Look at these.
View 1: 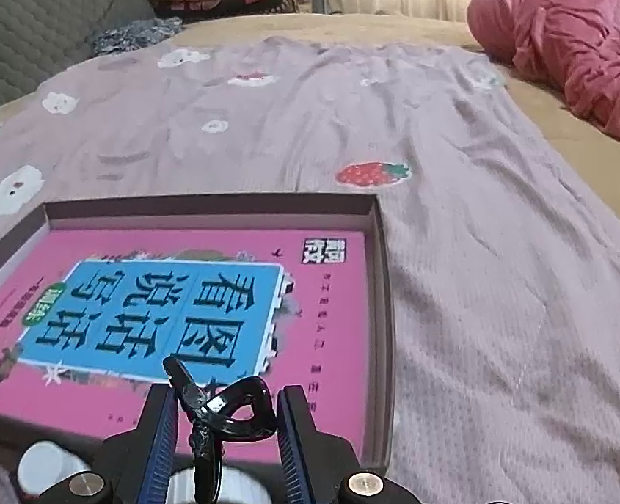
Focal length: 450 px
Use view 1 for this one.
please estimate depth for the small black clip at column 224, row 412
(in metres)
About 0.107 meters
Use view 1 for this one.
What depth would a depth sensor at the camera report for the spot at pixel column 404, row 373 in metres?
About 0.236 meters
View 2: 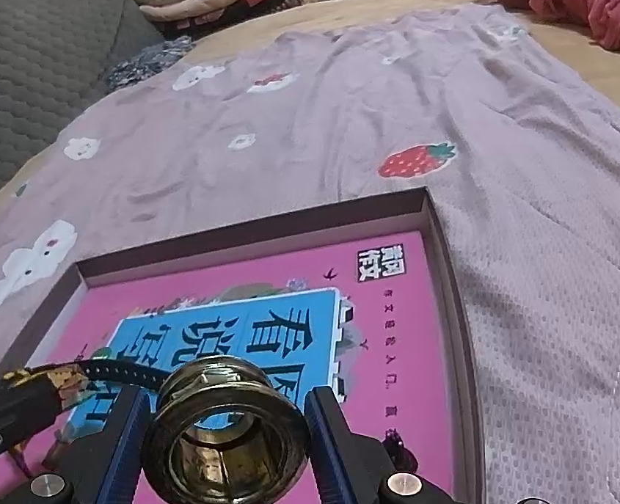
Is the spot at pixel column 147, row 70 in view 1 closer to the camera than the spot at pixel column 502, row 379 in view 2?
No
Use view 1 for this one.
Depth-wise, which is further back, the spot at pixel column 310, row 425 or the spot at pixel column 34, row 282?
The spot at pixel column 34, row 282
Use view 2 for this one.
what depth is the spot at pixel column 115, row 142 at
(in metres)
About 0.699 meters
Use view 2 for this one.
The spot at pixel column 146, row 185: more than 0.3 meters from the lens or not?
Yes
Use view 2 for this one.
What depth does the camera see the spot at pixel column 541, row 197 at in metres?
About 0.304 meters
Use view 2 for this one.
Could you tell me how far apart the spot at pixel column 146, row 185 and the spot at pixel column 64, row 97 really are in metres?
About 0.842 meters
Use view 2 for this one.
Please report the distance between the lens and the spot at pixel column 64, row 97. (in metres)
About 1.112 meters
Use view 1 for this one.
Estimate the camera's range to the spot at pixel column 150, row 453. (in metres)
About 0.083 meters
